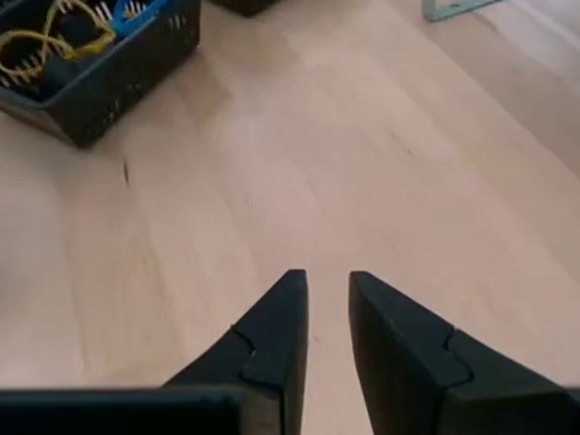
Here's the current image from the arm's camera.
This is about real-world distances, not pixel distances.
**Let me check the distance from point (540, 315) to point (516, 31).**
Roughly 23.1 cm in a straight line.

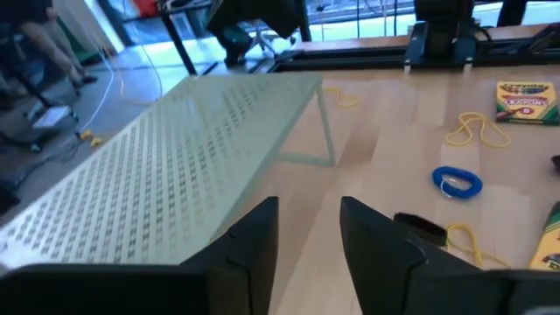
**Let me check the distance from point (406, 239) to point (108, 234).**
Roughly 24.6 cm in a straight line.

